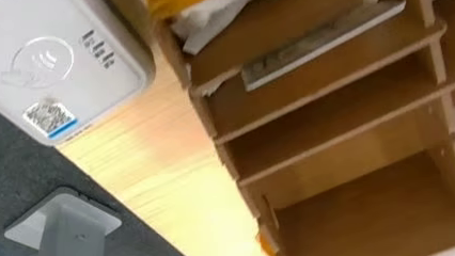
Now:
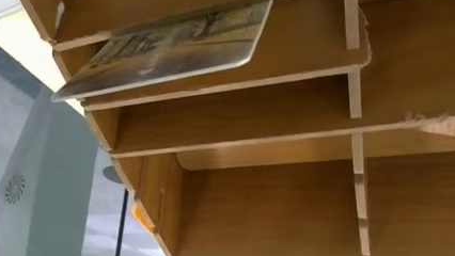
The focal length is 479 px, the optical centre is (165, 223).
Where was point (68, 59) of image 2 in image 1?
[207, 104]
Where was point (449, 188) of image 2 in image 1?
out of view
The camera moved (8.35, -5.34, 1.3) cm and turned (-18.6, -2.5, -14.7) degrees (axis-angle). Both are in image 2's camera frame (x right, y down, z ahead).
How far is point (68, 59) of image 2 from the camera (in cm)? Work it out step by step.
In image 1: (207, 104)
Lens distortion: small
Without the rotation = (207, 104) rotated by (18.6, 2.5, 14.7) degrees = (291, -61)
Disparity in x = 291 - 68 = 223 px
Pixels from centre = 291 - 165 = 126 px
Depth = (focal length * move right - pixels from centre * move ahead) / disparity = (479 * 8.35 - 126 * 1.3) / 223 = (3999.65 - 163.8) / 223 = 3835.85 / 223 = 17.2 cm
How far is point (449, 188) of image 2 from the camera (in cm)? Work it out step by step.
In image 1: out of view, so can't triangulate
Depth ~ 21.6 cm
